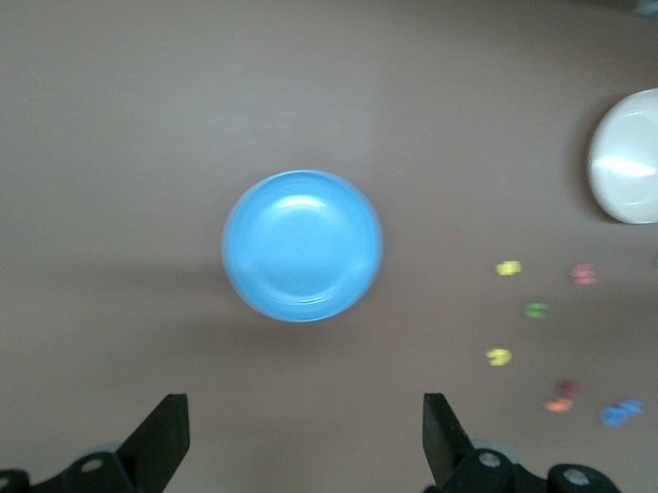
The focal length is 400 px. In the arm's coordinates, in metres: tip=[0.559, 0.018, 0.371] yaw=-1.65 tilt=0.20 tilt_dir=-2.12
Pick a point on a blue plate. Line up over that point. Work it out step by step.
Blue plate: at (302, 245)
Spot straight below the gripper: (273, 249)
Gap right in the image: about 0.040 m
Gap up in the image: about 0.003 m
Image right, in the arm's axes = (cos(yaw), sin(yaw)) = (cos(-1.65), sin(-1.65)) = (-0.079, -0.997)
Image up, in the arm's axes = (-sin(yaw), cos(yaw)) = (0.997, -0.079)
Move = gap right * image right + gap up * image up = 0.040 * (-0.079, -0.997) + 0.003 * (0.997, -0.079) = (0.000, -0.040) m
Target = tip + move = (0.559, 0.018) + (0.000, -0.040) = (0.559, -0.022) m
Distance to move = sqrt(0.000^2 + (-0.040)^2) = 0.040 m
Lined up to begin with (within 0.02 m)? 0.040 >= 0.02, so no
